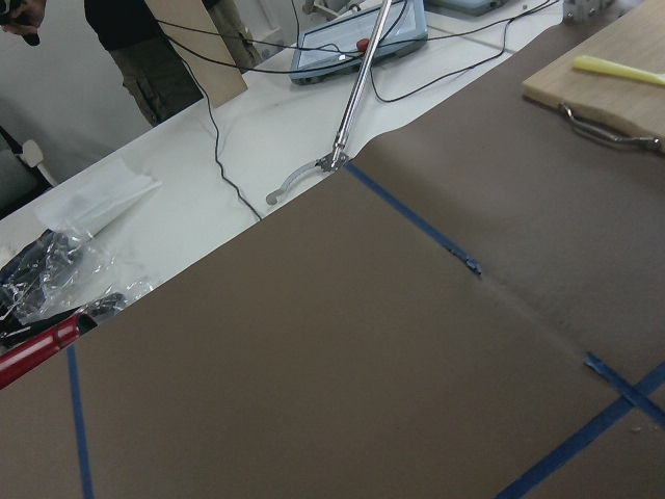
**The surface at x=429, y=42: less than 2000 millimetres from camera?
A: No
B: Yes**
B

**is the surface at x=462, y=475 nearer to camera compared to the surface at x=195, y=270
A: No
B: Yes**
B

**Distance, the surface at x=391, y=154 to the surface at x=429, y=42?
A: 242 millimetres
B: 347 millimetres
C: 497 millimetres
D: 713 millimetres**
C

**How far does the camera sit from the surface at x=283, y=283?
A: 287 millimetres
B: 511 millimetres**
B

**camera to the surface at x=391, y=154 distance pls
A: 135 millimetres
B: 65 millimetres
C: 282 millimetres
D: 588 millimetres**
D

